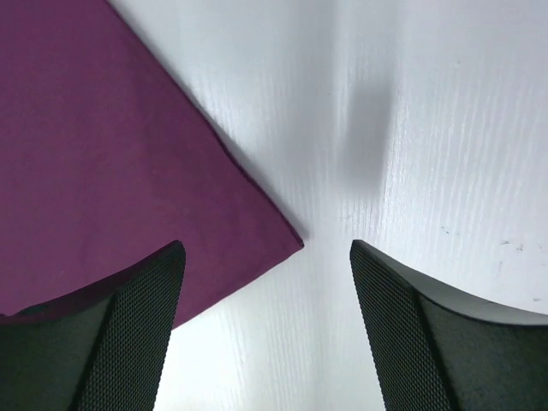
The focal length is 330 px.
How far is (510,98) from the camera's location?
0.518 ft

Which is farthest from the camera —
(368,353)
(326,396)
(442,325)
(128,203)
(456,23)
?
(326,396)

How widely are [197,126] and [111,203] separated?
0.08 meters

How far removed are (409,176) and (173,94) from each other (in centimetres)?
13.4

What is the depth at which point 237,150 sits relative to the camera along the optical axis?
18.5 centimetres

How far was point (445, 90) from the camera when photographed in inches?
6.30

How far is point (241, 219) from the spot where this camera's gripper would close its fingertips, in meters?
0.06

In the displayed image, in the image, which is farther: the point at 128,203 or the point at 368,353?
the point at 368,353

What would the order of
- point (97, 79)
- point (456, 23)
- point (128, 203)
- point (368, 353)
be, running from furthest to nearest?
point (368, 353) > point (128, 203) > point (97, 79) > point (456, 23)

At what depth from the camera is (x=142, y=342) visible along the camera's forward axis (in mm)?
103

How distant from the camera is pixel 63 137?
194 millimetres

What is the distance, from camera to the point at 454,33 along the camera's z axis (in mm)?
151

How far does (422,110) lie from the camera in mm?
165

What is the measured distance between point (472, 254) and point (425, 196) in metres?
0.05

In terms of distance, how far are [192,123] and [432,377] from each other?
0.512ft

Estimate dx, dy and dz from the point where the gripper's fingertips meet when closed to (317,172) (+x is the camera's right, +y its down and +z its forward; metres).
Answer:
(0.027, -0.038, 0.035)

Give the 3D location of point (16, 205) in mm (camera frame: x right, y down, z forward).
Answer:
(-169, 1, 218)

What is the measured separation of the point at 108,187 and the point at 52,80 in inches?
2.59

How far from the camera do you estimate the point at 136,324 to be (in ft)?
0.32

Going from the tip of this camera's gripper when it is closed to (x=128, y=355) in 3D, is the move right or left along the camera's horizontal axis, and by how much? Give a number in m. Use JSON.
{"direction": "left", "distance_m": 0.039}

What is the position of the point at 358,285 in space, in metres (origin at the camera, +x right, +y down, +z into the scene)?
(0.040, 0.037, 0.151)

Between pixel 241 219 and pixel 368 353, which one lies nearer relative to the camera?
pixel 241 219

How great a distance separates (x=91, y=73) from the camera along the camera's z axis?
177 millimetres

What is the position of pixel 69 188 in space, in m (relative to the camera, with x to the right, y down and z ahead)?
(-0.127, -0.010, 0.208)

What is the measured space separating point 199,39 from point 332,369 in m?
0.23

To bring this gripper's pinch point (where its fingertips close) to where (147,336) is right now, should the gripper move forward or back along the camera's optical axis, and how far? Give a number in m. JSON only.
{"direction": "back", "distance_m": 0.041}

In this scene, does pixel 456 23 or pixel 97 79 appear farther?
pixel 97 79
